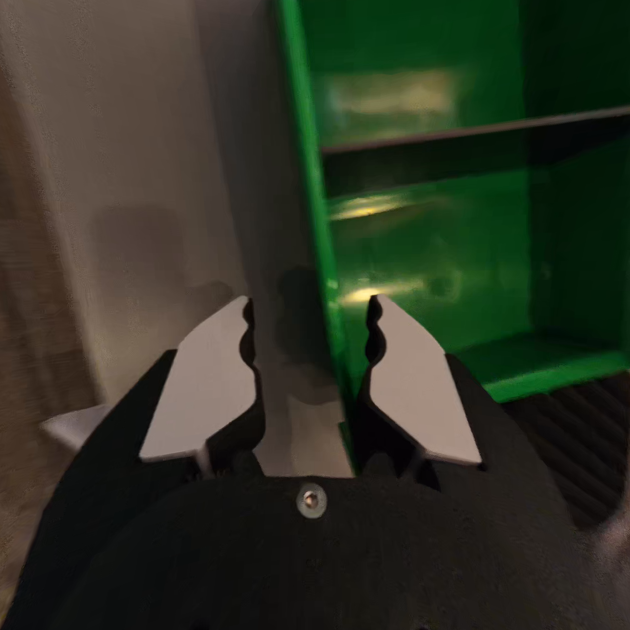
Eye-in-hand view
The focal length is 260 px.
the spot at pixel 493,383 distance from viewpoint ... 16.4 centimetres
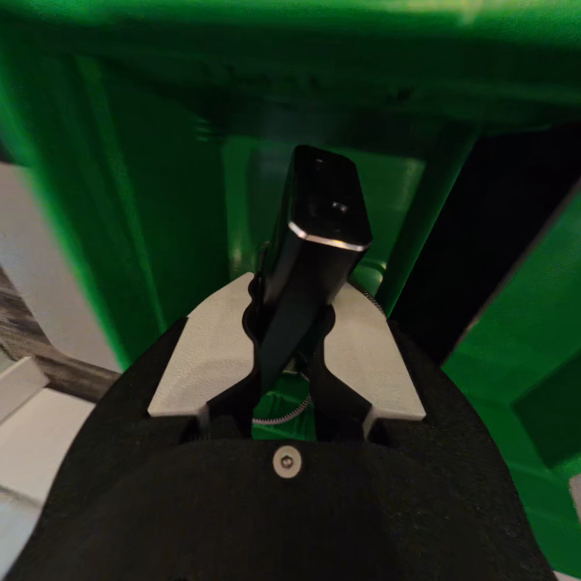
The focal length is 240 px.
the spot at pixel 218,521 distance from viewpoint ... 4.2 centimetres
